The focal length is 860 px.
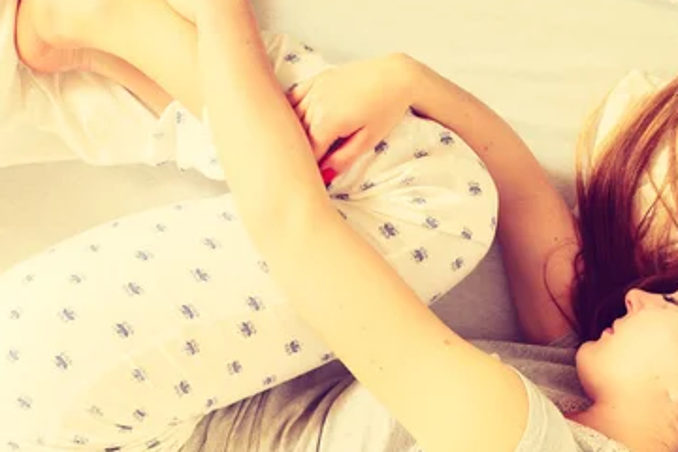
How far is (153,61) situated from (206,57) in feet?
0.24

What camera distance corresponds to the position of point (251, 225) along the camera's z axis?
0.69 m

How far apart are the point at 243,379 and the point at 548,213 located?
346 mm

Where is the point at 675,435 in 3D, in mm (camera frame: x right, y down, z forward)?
(287, 180, 710)

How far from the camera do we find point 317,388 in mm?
862

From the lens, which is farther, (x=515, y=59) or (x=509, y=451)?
(x=515, y=59)

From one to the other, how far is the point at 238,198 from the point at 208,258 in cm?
7

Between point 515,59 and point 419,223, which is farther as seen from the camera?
point 515,59

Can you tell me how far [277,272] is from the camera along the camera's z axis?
2.25 ft

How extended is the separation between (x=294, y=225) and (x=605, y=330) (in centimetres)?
31

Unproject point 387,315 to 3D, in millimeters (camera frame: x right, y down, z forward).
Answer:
(37, 68, 654)

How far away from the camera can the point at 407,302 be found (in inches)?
26.0

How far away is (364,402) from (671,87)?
1.49ft

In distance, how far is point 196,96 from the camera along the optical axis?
78 cm

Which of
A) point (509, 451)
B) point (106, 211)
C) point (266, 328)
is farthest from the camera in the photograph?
point (106, 211)

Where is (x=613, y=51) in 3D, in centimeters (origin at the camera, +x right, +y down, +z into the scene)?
(31, -20, 95)

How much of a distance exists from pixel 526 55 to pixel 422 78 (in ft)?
0.67

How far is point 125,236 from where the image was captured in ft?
2.49

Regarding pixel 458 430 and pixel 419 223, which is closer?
pixel 458 430

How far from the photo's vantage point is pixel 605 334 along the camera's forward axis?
75 cm

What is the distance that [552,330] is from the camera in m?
0.87

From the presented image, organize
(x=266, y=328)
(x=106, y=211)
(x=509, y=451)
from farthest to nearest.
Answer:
1. (x=106, y=211)
2. (x=266, y=328)
3. (x=509, y=451)

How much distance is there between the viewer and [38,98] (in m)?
0.85
